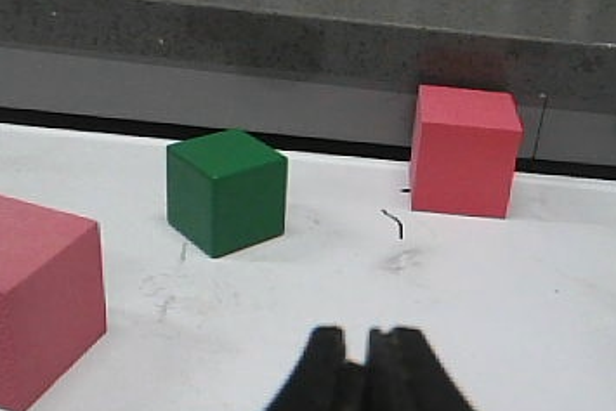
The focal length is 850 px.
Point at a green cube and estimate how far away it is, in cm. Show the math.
Location: (226, 181)
Endpoints: (227, 130), (227, 254)
Apparent span = 254 - 130 = 124 px
True span ≈ 6.9 cm
Distance = focal length · true span / apparent span = 850 · 6.9 / 124 = 47.3 cm
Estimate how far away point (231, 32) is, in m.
0.544
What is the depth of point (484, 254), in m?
0.485
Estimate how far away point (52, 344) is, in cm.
34.9
